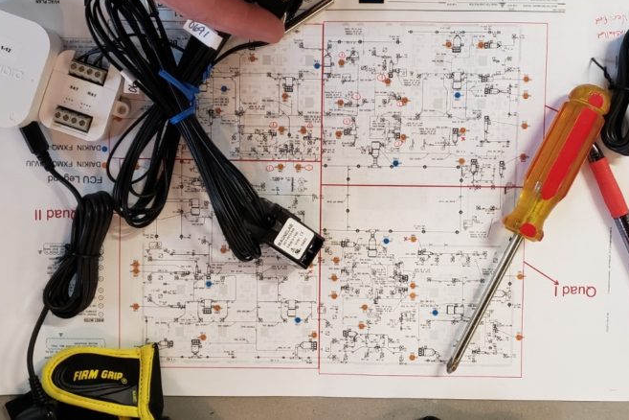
A grasp on the screwdriver at x=544, y=187 requires a jaw opening of about 26 millimeters.
The estimate for the length of the screwdriver at x=544, y=187 is 200 millimeters.
Looking through the camera, the electrical schematic printout at x=360, y=176 is about 523 millimeters away.
Along the camera's viewing axis, the screwdriver at x=544, y=187 is 493 millimeters out.
The electrical schematic printout at x=360, y=176 lies at a distance from the screwdriver at x=544, y=187 of about 116 millimeters.
